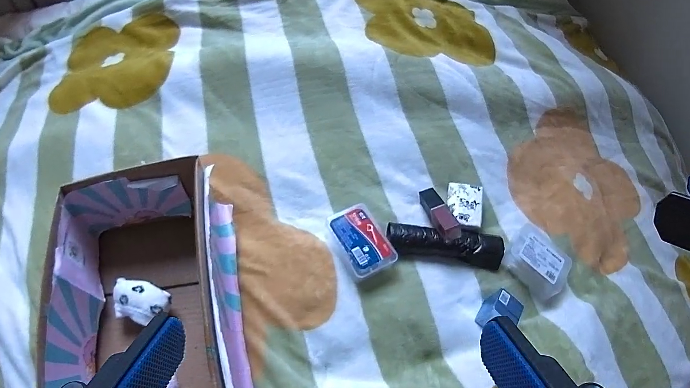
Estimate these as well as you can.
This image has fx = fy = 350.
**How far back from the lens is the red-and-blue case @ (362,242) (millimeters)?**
379 mm

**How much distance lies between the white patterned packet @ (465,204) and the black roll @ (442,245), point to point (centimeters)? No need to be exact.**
7 cm

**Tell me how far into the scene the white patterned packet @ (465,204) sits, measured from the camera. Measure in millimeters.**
421 mm

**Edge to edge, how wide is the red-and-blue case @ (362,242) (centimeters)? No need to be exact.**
5 cm

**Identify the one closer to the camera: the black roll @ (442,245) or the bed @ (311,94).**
the black roll

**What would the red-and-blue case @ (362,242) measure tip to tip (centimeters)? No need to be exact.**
8 cm

